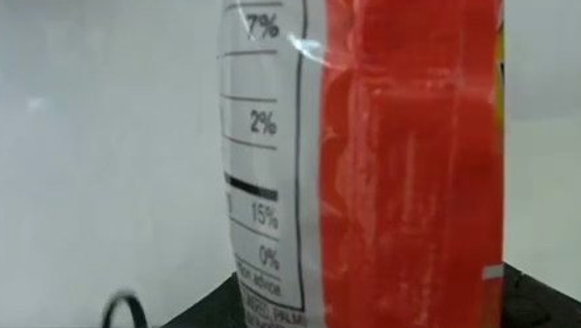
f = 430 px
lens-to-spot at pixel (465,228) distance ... 4.7 cm.
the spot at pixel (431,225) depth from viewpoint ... 4.7 cm.
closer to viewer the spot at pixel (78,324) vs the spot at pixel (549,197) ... The spot at pixel (549,197).
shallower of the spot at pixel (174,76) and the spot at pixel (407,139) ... The spot at pixel (407,139).
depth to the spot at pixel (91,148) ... 37.7 cm.
